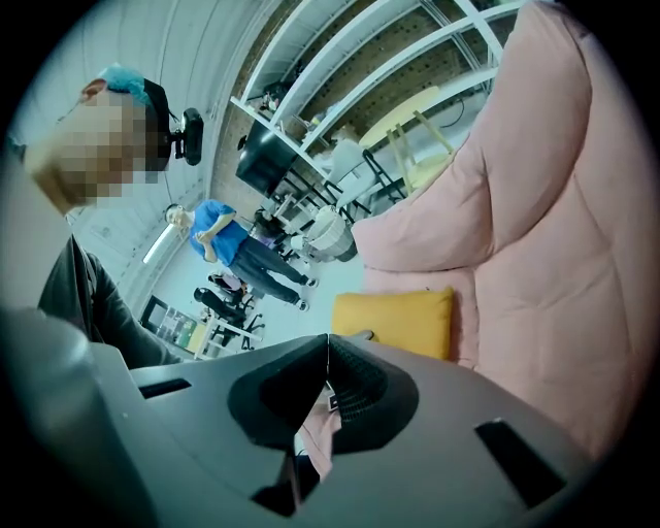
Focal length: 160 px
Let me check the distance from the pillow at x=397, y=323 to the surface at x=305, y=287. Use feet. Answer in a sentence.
The estimated distance from the surface at x=305, y=287 to the pillow at x=397, y=323 is 5.4ft.

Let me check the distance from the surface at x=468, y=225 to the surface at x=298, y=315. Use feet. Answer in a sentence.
The estimated distance from the surface at x=298, y=315 to the surface at x=468, y=225 is 5.8ft.

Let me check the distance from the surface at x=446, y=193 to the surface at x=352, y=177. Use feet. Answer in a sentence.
The estimated distance from the surface at x=352, y=177 to the surface at x=446, y=193 is 7.3ft.

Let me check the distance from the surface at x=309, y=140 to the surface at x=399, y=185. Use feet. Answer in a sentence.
The estimated distance from the surface at x=399, y=185 to the surface at x=309, y=140 is 3.6ft.

